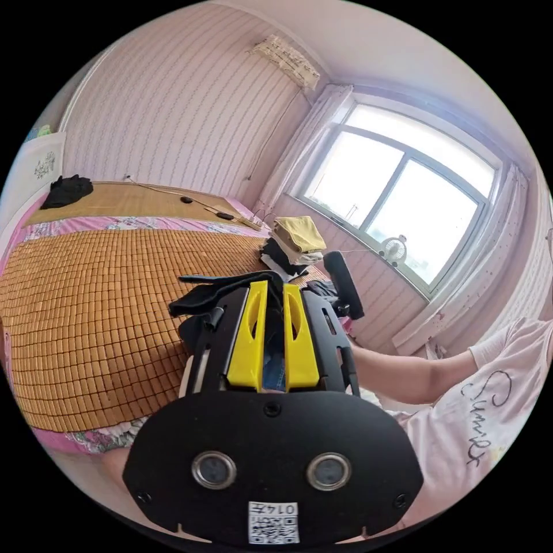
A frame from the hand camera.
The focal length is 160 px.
Distance of pixel (x=144, y=364) from the lens in inches? Number only.
Answer: 11.6
Compared to pixel (x=311, y=356), how much farther from the lens is pixel (x=370, y=208) in inches? Number only.
Answer: 63.8
What's the depth to pixel (x=374, y=167) in inches? Number only.
Answer: 59.3
need distance pixel (x=311, y=356) to pixel (x=171, y=397)
(in inches) Number only.
Answer: 16.3
depth of pixel (x=171, y=397)
(in inches) Number only.
Answer: 10.8
For this image, determine the depth of pixel (x=188, y=268). (in inches) Number only.
Answer: 26.1
